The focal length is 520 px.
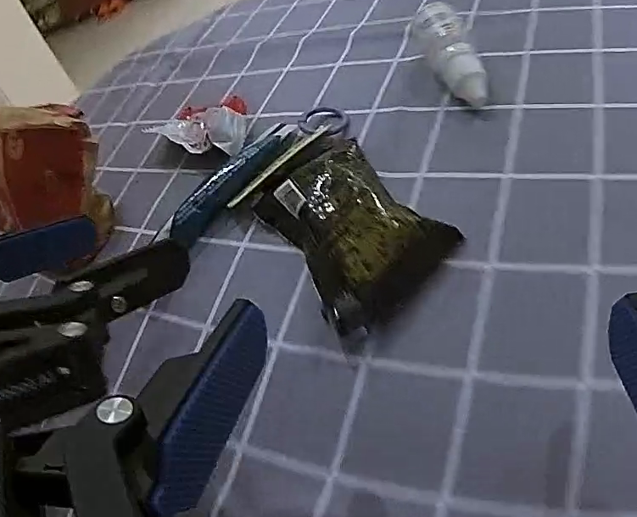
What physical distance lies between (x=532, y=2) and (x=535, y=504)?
9.36 inches

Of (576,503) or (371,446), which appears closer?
(576,503)

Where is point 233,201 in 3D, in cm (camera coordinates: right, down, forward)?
(-3.7, -2.4, 22.6)

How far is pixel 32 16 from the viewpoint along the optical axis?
3.020 metres

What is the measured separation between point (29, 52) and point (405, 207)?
1.803 m

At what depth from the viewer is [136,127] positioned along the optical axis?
31.4cm

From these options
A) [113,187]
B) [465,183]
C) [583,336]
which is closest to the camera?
[583,336]

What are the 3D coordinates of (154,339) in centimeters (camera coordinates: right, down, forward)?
(-6.8, 3.4, 20.6)

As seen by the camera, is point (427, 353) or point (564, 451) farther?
point (427, 353)

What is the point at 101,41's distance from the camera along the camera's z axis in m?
2.637

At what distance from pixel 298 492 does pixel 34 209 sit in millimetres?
202

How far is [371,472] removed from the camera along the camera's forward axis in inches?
5.58

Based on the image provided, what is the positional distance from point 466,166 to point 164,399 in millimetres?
144

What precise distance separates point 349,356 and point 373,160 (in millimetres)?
86

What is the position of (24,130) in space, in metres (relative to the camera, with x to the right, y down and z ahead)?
(-0.159, -0.057, 0.239)

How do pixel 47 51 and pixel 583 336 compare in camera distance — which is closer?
pixel 583 336

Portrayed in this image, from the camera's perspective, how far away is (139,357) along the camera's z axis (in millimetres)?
204

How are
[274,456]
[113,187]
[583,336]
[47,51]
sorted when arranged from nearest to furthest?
[583,336] → [274,456] → [113,187] → [47,51]

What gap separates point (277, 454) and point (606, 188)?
0.460 ft

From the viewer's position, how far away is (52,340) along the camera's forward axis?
0.118 m

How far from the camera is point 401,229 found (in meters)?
0.166

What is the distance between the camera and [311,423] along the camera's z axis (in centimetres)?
15.9

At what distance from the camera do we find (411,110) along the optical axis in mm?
220
